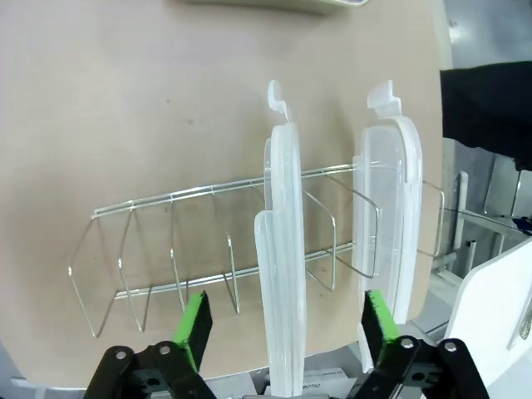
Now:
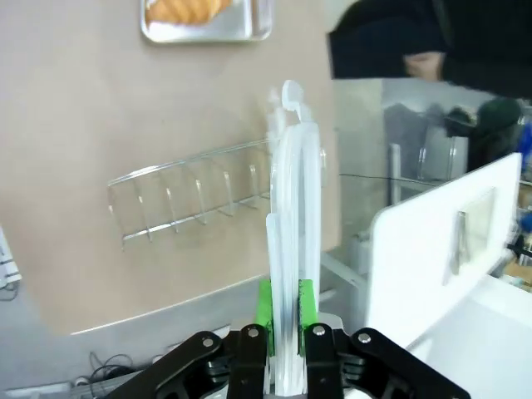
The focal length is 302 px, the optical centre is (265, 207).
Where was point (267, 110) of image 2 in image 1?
[354, 122]
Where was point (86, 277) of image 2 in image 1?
[64, 334]
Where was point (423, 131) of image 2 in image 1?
[492, 161]
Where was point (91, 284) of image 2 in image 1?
[71, 344]
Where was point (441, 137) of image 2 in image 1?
[509, 168]
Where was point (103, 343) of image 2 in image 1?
hidden
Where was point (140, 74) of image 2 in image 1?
[155, 42]
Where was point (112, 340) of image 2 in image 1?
hidden
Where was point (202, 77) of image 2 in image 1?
[257, 55]
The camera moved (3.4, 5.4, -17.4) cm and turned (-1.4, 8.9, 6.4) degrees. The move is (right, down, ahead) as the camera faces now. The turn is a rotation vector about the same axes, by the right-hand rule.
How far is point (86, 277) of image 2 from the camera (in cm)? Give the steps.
In image 1: (64, 334)
Lens distortion: too large to triangulate
Depth by eye ≈ 40.5 cm
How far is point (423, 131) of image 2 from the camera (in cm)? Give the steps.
In image 1: (492, 161)
Lens distortion: too large to triangulate
Depth by eye ≈ 190.1 cm
